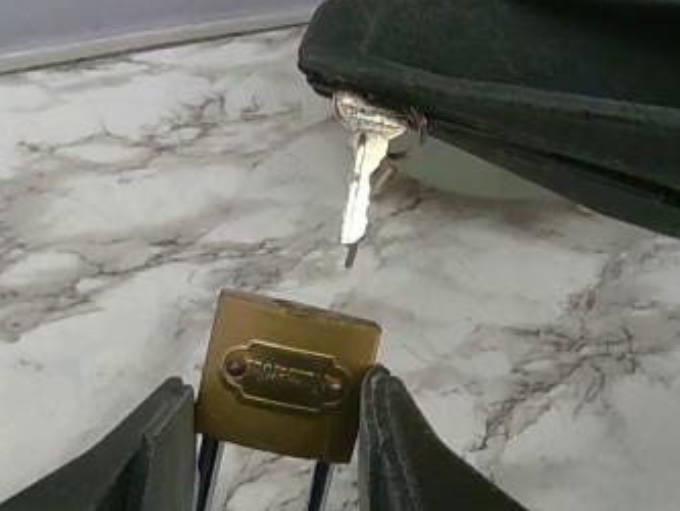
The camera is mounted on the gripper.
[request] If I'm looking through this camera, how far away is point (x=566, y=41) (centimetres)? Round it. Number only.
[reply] 14
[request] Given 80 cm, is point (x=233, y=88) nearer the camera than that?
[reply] yes
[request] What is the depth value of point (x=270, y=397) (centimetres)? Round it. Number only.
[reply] 14
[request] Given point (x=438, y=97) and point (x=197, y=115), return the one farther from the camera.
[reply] point (x=197, y=115)
